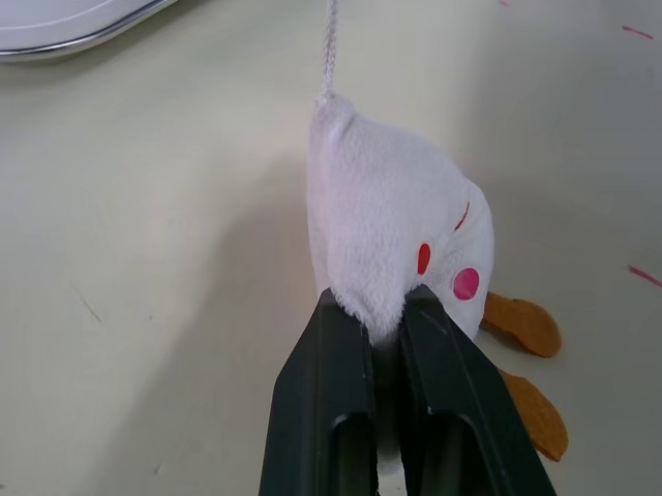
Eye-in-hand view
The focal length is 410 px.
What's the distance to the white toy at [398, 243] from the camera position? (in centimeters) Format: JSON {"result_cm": 7.8}
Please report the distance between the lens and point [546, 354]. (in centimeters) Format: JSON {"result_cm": 11.9}
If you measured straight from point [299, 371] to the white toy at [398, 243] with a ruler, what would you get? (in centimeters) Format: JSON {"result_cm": 3.0}
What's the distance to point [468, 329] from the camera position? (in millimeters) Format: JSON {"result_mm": 104}
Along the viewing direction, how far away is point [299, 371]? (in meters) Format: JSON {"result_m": 0.064}
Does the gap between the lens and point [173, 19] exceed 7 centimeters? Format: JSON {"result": true}
